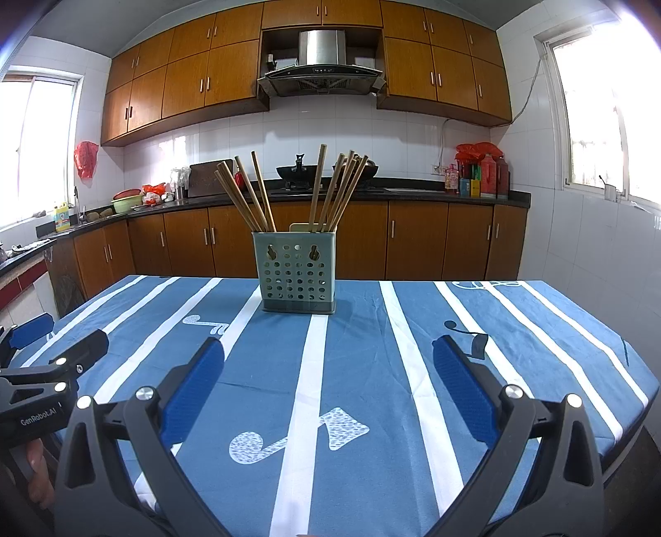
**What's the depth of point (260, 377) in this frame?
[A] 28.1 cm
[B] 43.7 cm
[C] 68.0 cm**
[A]

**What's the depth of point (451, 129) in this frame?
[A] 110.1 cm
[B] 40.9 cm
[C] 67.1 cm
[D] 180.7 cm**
[D]

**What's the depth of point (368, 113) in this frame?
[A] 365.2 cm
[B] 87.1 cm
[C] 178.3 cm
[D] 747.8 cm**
[C]

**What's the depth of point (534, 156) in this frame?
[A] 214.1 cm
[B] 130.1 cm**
[B]

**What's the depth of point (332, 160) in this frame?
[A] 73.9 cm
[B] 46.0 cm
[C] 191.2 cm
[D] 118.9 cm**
[C]

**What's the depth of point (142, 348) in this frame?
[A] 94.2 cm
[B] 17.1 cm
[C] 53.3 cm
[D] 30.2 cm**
[D]

